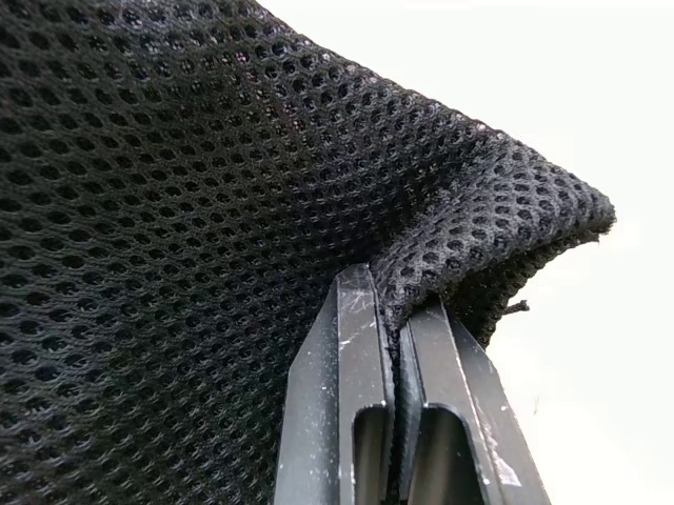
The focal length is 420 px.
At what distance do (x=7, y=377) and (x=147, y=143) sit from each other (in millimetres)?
44

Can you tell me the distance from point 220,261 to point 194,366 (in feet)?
0.071

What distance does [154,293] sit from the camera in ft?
0.256

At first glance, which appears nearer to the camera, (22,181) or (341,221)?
(22,181)

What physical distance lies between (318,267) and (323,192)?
0.018 metres

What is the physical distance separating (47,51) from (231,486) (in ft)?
0.282

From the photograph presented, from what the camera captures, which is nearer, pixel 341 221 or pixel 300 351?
pixel 300 351

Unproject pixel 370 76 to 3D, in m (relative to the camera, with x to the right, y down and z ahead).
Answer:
(0.006, -0.034, 0.079)

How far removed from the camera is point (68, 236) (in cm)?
7.0

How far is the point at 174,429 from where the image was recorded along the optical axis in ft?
0.263

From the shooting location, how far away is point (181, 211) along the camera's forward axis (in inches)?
3.08

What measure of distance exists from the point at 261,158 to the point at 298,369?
4.2cm

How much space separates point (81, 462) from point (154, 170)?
5.2 centimetres

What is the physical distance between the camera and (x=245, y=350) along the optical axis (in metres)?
0.089

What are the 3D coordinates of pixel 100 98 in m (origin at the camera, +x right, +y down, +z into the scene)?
(-0.038, -0.025, 0.066)

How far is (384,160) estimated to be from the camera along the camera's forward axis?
0.086m

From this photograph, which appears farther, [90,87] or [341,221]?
[341,221]

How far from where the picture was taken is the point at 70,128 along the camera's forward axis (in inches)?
2.58

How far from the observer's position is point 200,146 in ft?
0.250

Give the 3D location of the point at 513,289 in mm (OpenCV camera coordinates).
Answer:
(36, 7, 85)

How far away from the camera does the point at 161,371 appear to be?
0.078 m
